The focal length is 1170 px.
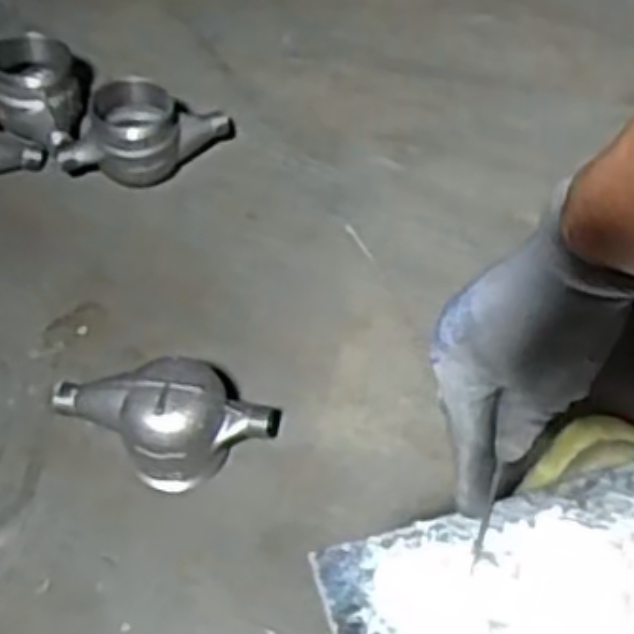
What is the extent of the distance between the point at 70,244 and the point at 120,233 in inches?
1.80

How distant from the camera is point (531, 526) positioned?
52.7cm

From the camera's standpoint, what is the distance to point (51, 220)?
108.3cm

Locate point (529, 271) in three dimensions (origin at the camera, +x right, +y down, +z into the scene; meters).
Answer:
(0.082, -0.018, 0.446)

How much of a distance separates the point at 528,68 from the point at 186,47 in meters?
0.363

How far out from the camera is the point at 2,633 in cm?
84.6

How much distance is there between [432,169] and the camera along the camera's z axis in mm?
1135

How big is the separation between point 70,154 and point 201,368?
0.301 m

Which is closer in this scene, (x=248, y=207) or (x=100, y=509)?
(x=100, y=509)

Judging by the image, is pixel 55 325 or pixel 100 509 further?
pixel 55 325

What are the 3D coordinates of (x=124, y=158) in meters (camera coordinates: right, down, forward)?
(-0.174, -0.144, 1.079)

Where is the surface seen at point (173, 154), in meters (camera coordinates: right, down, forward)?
(-0.133, -0.151, 1.104)

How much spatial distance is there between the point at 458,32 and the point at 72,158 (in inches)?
17.18

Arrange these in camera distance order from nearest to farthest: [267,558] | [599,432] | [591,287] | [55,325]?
1. [591,287]
2. [599,432]
3. [267,558]
4. [55,325]

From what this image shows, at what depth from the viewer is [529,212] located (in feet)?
3.616

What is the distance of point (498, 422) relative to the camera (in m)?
0.500

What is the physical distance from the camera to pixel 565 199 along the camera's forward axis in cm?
45.1

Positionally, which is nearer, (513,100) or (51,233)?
(51,233)

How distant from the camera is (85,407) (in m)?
0.901

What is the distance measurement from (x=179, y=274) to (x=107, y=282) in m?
0.062

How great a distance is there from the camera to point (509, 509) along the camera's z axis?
0.532m

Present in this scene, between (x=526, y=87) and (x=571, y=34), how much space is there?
3.76 inches

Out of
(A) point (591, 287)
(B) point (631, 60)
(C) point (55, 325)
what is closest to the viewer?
(A) point (591, 287)
